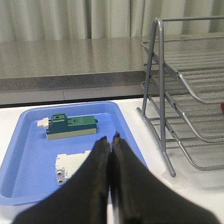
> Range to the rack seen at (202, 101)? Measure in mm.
350 mm.
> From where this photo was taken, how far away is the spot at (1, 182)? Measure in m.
0.393 m.
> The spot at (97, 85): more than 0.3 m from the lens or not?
Yes.
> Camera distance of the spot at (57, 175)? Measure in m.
0.404 m.
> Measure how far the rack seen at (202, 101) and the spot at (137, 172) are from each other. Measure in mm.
297 mm.
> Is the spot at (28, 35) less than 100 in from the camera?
Yes.
